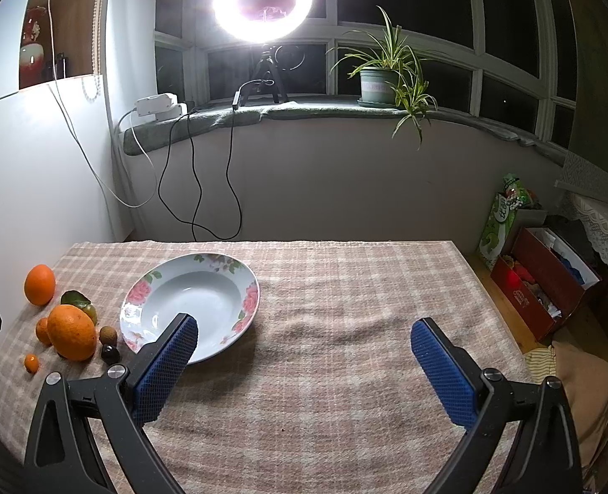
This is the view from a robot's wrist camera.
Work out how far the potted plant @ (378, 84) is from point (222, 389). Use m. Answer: Just about 0.704 m.
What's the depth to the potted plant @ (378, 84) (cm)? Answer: Its depth is about 55.2 cm.
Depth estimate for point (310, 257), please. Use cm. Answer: About 39.0 cm.
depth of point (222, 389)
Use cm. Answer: I'd say 21.3 cm.
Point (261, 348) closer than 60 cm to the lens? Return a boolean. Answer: true
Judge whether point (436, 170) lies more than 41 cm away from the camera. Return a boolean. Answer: true
